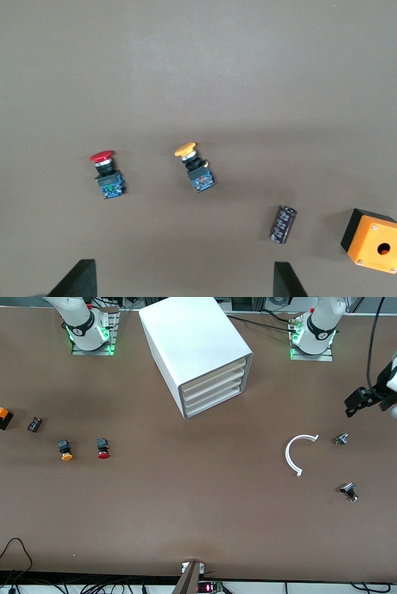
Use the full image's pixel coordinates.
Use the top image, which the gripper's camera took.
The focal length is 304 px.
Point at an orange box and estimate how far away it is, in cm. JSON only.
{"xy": [377, 241], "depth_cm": 48.5}
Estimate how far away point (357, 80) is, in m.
0.490
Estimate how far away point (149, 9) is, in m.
0.476
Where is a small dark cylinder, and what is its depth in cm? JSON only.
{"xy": [283, 223], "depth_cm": 52.3}
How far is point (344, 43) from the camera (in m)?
0.478
